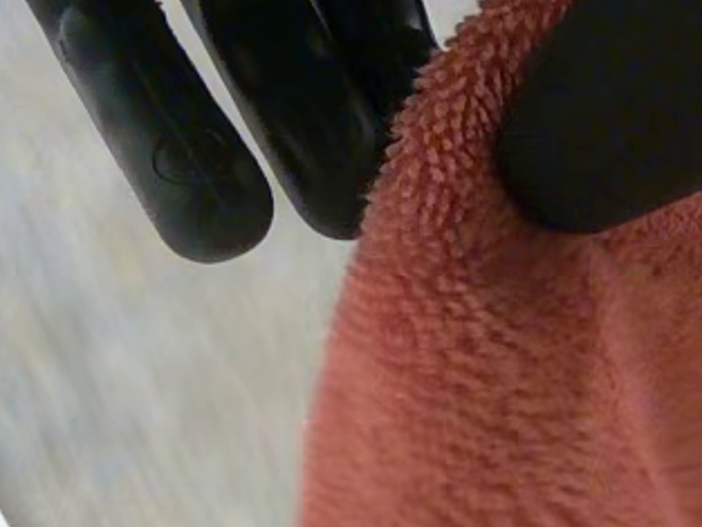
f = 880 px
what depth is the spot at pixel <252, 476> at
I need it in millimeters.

It's 723 millimeters away.

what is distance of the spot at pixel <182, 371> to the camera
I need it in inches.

Maybe 28.3 inches.

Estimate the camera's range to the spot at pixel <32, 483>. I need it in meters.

The camera is 0.722 meters from the spot at pixel <32, 483>.

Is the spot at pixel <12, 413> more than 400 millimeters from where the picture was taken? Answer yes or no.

yes

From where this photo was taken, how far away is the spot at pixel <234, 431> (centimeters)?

I'd estimate 72.2 centimeters.

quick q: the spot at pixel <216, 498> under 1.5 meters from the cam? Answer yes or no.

yes

